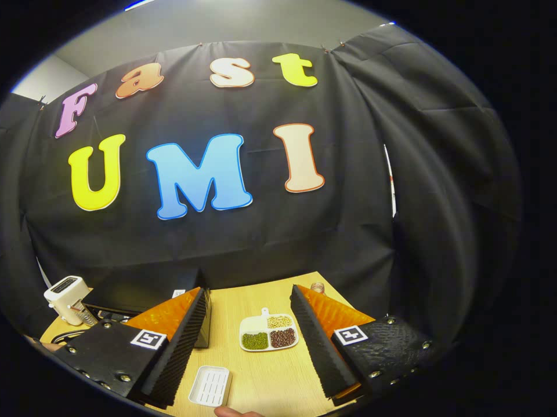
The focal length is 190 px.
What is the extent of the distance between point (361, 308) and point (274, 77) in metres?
1.23

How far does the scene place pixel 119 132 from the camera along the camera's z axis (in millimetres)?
440

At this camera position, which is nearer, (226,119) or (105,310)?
(105,310)

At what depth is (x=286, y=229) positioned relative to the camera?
2.259 ft

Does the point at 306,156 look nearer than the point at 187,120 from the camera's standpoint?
No

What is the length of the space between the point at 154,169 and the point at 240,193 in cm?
32.1

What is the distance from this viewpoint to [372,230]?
29.68 inches

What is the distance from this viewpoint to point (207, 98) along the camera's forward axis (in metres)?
0.55

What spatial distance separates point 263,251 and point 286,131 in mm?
519

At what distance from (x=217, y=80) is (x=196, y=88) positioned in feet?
0.31

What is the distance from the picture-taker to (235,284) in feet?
2.12

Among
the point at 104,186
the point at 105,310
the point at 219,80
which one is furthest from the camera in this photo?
the point at 219,80

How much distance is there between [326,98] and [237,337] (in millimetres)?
1079

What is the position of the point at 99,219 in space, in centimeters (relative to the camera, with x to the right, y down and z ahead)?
(-65.6, 4.2, 45.0)

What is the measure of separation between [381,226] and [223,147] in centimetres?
75.4

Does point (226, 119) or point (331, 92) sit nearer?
point (226, 119)

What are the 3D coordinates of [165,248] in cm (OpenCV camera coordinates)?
(-39.6, 16.4, 55.6)

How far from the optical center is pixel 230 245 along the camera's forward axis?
0.63 m

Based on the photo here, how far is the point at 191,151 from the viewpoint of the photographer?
1.819 ft

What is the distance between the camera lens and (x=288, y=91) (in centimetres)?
64.7

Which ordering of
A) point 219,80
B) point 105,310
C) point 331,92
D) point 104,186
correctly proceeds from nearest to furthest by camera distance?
point 105,310
point 104,186
point 219,80
point 331,92

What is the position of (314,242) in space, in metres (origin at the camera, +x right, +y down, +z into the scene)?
(0.147, 0.155, 0.731)

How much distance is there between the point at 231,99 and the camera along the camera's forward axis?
57.8 cm
